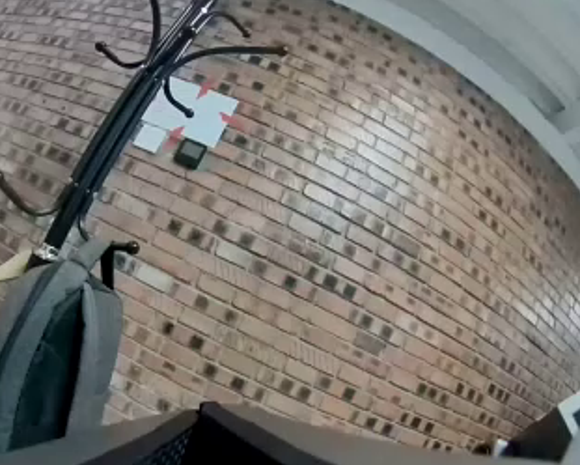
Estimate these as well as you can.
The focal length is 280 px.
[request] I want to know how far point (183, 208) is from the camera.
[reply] 83.6 cm.
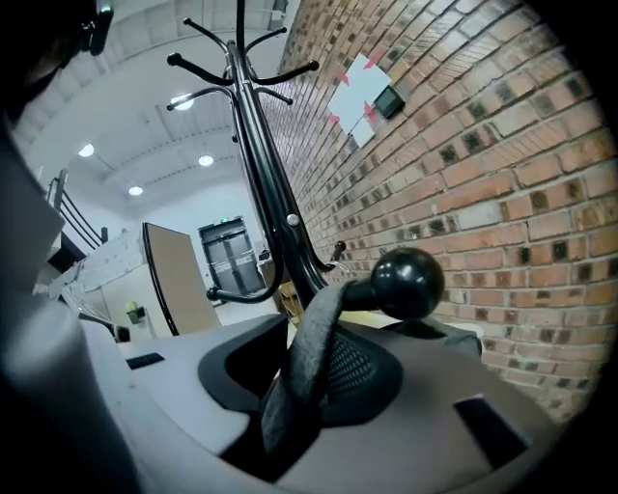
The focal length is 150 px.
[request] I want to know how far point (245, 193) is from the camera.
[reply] 483.7 cm.
